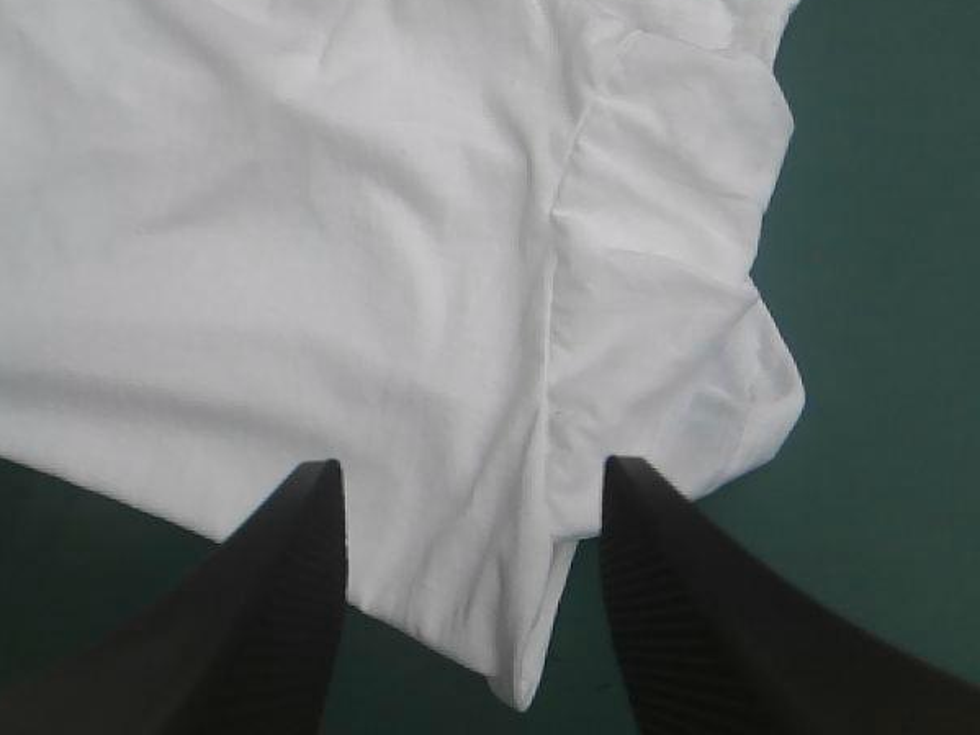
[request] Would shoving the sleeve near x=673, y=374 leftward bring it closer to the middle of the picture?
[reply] yes
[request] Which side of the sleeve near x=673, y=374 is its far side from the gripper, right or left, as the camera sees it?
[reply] right
